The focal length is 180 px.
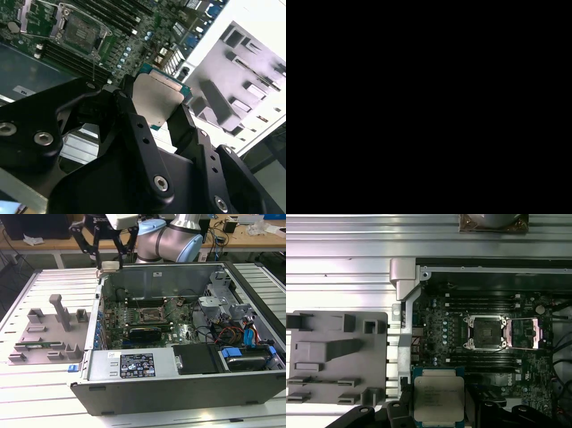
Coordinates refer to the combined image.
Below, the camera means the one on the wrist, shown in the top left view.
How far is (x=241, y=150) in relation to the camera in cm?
53.6

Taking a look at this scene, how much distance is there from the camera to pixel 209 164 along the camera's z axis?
87mm

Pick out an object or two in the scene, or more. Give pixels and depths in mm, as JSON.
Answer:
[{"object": "cpu", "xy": [156, 98], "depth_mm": 146}, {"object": "empty square socket", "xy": [82, 31], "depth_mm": 333}]

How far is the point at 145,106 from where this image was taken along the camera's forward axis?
15.1 centimetres

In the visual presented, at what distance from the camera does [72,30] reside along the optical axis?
33.2 cm

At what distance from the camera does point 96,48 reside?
352 mm

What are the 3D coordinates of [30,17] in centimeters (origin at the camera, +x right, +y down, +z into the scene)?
(-20.8, -16.4, 32.4)

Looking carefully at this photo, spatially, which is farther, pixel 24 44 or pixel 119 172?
pixel 24 44

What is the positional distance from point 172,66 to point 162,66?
52mm

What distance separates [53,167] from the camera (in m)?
0.06

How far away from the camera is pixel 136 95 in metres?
0.14

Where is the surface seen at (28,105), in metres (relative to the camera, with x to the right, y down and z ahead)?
(-0.047, 0.000, 0.071)

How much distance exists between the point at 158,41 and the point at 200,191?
1.003 ft

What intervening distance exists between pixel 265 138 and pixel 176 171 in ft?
5.89

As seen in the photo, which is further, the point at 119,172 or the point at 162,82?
the point at 162,82

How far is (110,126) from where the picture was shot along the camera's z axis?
0.341 feet

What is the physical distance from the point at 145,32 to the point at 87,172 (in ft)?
1.05

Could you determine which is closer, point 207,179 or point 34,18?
point 207,179
